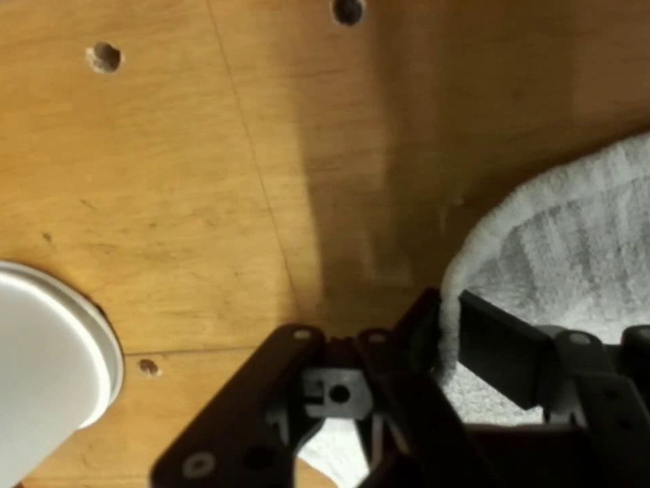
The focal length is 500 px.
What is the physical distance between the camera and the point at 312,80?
161mm

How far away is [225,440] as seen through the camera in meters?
0.091

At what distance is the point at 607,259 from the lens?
157 mm

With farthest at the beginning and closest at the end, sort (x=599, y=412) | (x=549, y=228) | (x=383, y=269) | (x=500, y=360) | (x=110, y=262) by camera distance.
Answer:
(x=110, y=262)
(x=383, y=269)
(x=549, y=228)
(x=500, y=360)
(x=599, y=412)

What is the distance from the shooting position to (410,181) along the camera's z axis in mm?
169

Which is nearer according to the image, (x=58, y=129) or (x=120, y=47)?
(x=120, y=47)

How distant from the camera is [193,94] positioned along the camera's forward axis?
0.571ft

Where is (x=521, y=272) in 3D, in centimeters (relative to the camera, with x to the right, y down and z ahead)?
(6.7, 1.0, 16.5)

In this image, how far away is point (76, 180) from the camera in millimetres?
203

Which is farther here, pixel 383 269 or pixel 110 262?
pixel 110 262

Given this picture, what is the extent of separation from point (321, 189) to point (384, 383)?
9.0 cm

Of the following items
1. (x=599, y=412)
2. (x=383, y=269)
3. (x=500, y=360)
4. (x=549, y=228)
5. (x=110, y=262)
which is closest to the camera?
(x=599, y=412)

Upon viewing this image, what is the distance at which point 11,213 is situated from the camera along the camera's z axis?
219 mm

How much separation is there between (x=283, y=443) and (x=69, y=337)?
0.160 metres

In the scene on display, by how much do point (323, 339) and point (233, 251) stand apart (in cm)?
8.6

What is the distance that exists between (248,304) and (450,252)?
0.286ft

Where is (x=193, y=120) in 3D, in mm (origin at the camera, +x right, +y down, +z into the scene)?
(-46, -44, 179)

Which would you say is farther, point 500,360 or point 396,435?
point 500,360

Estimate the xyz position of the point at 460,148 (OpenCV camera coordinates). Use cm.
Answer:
(4.4, -3.1, 15.9)

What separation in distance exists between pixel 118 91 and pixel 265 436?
14.0 cm

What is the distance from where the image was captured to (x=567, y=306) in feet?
0.546

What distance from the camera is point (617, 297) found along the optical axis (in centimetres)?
16.1
